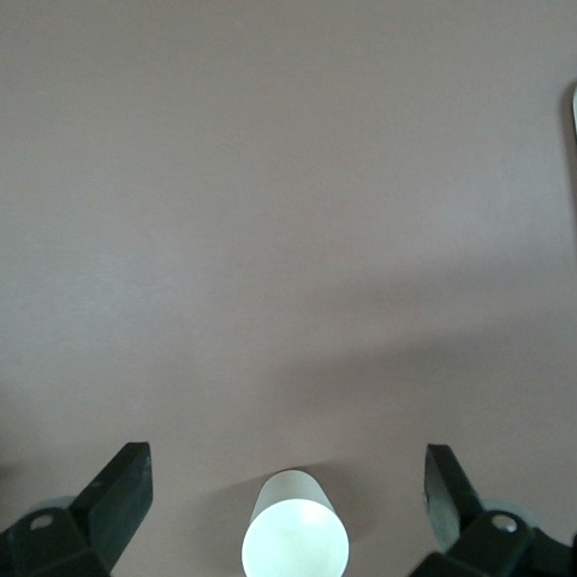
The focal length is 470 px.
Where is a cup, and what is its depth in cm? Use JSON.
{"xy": [296, 537], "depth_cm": 32.9}
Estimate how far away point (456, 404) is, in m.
0.43
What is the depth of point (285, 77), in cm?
41.1
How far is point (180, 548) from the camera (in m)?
0.40
